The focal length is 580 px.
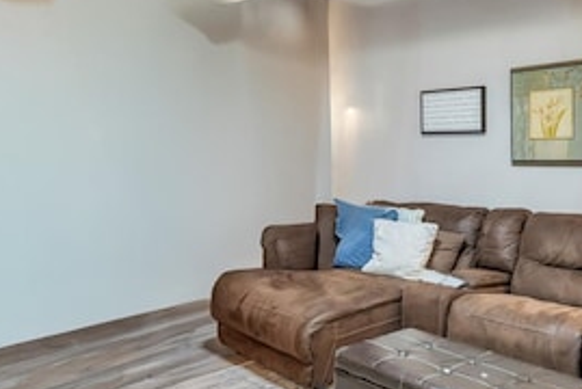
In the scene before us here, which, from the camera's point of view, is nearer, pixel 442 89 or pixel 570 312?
pixel 570 312

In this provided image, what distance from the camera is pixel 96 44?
437 cm

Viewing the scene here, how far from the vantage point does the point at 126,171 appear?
4.59 m

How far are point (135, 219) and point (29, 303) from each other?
2.61ft

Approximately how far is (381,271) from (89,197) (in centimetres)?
209

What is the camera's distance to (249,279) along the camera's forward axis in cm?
370

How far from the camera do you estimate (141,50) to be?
14.9ft

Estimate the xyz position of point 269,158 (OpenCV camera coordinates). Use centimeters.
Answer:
(-14, -33, 526)

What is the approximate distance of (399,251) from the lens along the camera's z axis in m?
3.74

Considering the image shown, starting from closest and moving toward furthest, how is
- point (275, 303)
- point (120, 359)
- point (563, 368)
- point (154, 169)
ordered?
1. point (563, 368)
2. point (275, 303)
3. point (120, 359)
4. point (154, 169)

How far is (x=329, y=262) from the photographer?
13.5 ft

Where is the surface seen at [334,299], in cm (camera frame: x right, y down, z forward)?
(27, 55, 324)

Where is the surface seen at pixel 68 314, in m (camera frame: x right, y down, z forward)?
(-1.38, 0.75, 4.45)

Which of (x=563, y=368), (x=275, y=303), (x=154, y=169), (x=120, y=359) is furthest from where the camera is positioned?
(x=154, y=169)

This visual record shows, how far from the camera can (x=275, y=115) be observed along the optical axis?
5238mm

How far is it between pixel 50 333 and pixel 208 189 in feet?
4.58

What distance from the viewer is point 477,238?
3.69 m

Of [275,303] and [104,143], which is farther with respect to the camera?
[104,143]

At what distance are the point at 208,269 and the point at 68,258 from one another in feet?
3.42

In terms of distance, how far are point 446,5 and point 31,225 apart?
3190 mm

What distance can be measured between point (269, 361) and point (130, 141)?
202cm

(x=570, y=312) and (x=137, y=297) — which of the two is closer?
(x=570, y=312)

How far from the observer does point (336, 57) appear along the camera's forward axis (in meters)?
5.41
